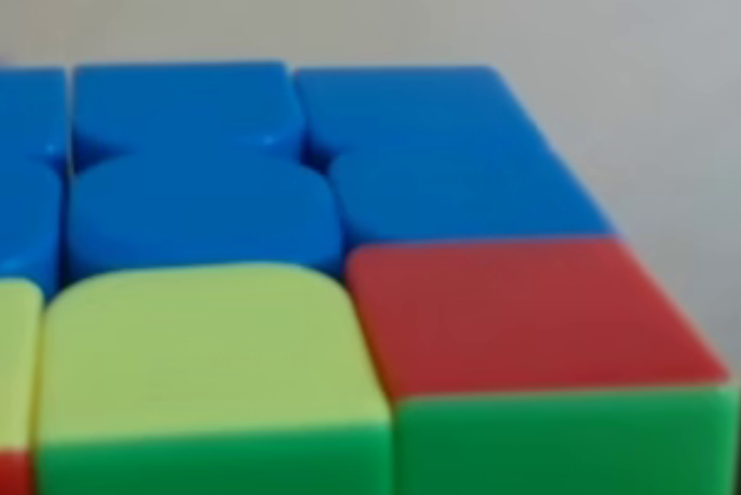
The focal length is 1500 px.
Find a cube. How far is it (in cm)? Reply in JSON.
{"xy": [217, 456], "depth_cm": 7.3}
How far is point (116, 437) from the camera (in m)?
0.073
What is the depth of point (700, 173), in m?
0.402
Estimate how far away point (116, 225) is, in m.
0.093
